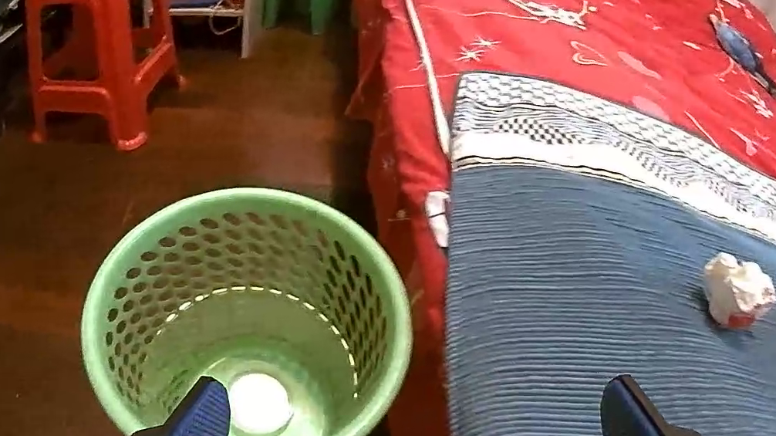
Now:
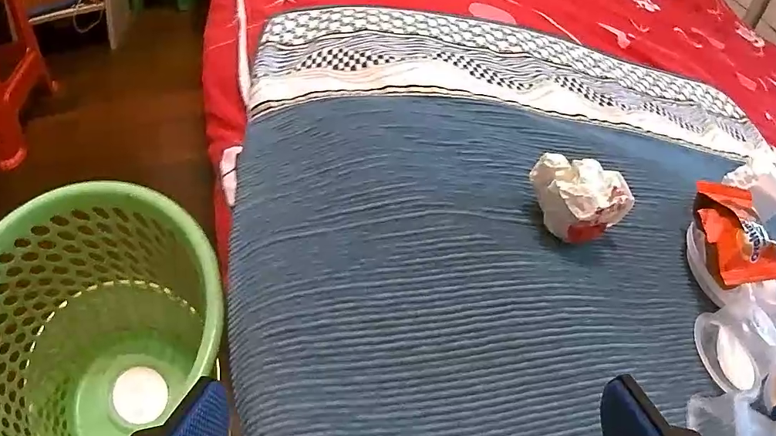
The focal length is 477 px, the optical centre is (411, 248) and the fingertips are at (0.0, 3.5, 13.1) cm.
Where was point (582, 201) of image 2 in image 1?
[746, 297]
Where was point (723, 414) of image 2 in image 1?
out of view
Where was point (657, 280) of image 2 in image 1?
out of view
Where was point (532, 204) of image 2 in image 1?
[699, 293]
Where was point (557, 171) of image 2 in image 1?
[730, 269]
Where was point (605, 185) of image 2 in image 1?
[762, 286]
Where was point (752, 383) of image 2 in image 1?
out of view
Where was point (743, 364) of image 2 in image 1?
out of view
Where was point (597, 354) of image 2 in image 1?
[744, 419]
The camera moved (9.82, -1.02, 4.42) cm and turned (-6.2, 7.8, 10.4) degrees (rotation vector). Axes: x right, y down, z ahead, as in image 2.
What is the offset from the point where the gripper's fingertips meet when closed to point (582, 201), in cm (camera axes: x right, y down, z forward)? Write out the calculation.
Match in image 1: (746, 297)
Lens distortion: too large to triangulate
Depth by eye ≈ 25.8 cm
Right of the camera ≈ 9.8 cm
Down from the camera ≈ -2.7 cm
Offset = (right, down, depth) - fingertips = (9.8, -2.7, 25.8) - (0.0, 3.5, 13.1) = (9.8, -6.2, 12.7) cm
Between the fingers? no
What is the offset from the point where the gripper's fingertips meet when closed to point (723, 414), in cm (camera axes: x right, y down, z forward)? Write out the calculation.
Match in image 1: out of view, so can't triangulate
Depth by eye ≈ 20.7 cm
Right of the camera ≈ 17.0 cm
Down from the camera ≈ 9.0 cm
Offset = (right, down, depth) - fingertips = (17.0, 9.0, 20.7) - (0.0, 3.5, 13.1) = (17.0, 5.5, 7.6) cm
Between the fingers? no
